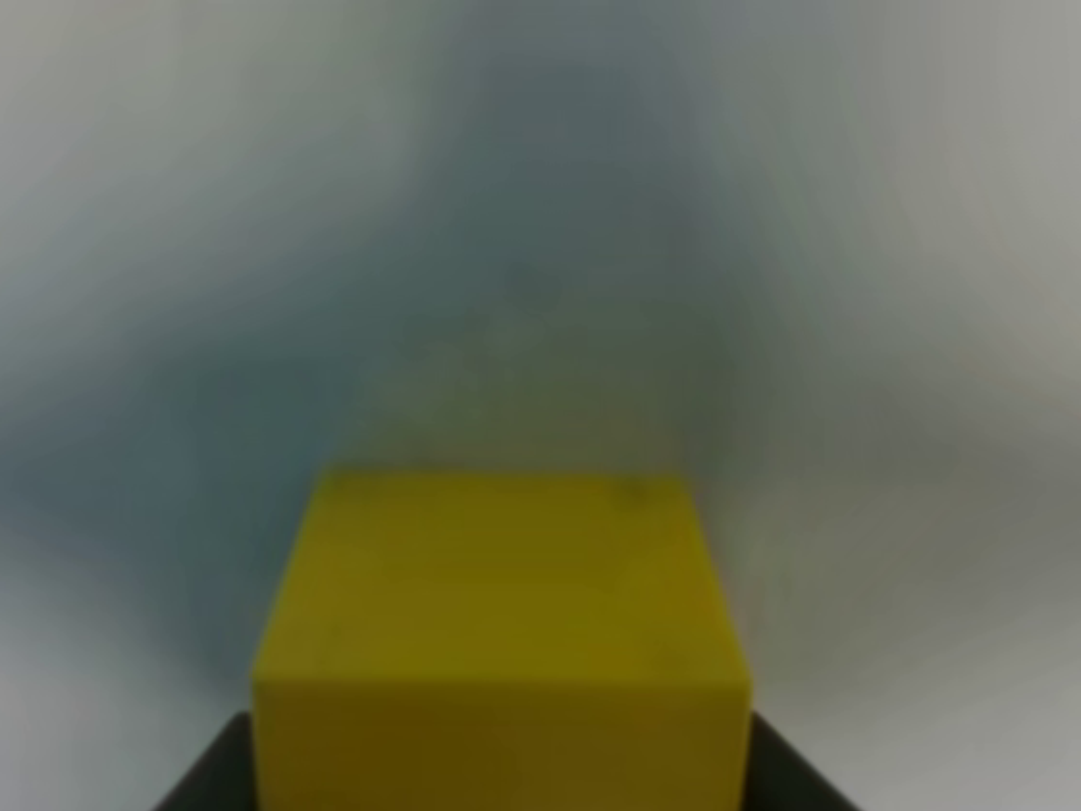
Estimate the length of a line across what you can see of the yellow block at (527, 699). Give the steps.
True size ≈ 4.0 cm
Edges: (255, 699), (748, 699)
Size in pixels = 748 - 255 = 493 px
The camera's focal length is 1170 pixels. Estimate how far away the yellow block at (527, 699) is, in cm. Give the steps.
Depth = focal length * true size / size in pixels = 1170 * 4.0 / 493 = 9.5 cm
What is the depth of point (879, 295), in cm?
12.1
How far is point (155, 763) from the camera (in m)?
0.15
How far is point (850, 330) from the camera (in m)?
0.12
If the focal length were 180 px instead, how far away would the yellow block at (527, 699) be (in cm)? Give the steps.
Depth = focal length * true size / size in pixels = 180 * 4.0 / 493 = 1.5 cm
